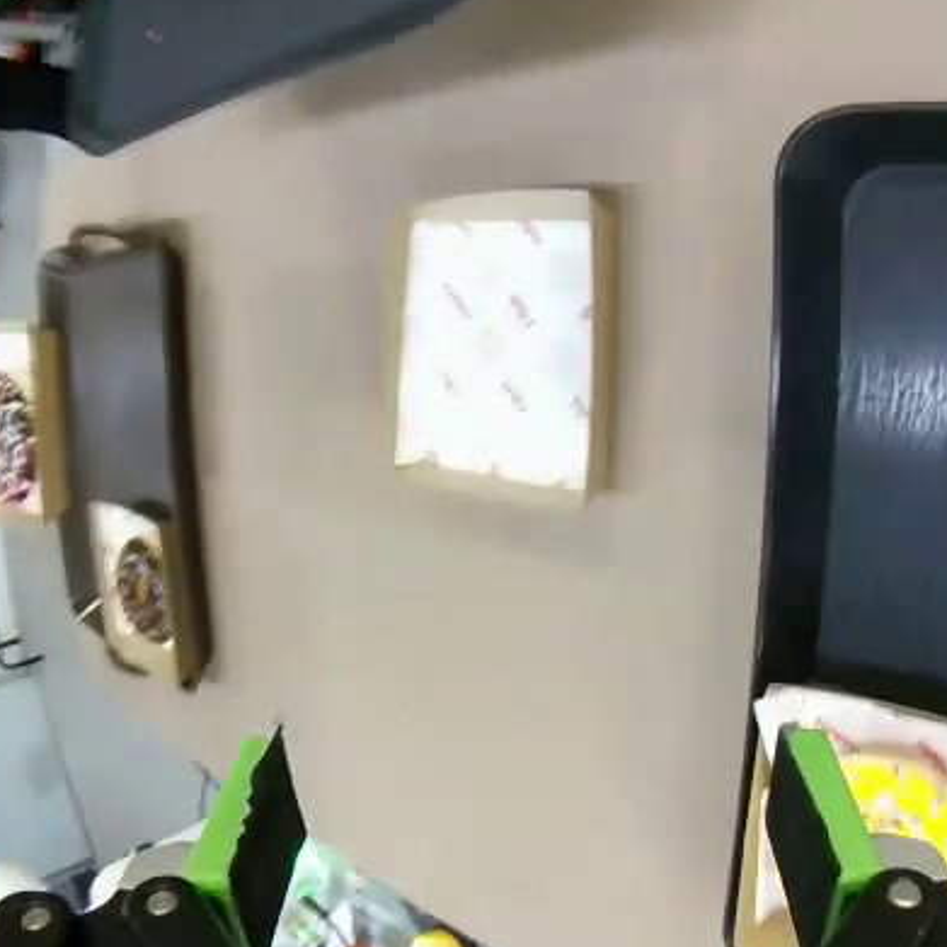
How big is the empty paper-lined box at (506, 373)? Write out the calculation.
Real size ≈ 15.0 cm
Opposite edges: (506, 192), (506, 490)
Size in the image = 490 - 192 = 298 px
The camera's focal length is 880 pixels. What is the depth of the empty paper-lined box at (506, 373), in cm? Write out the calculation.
Depth = focal length × real size / size in the image = 880 × 15.0 / 298 = 44.3 cm
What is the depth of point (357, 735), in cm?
59.1
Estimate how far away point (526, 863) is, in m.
0.504
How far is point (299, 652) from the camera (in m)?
0.618
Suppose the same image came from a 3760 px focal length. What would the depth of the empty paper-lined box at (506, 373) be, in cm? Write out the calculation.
Depth = focal length × real size / size in the image = 3760 × 15.0 / 298 = 189.3 cm
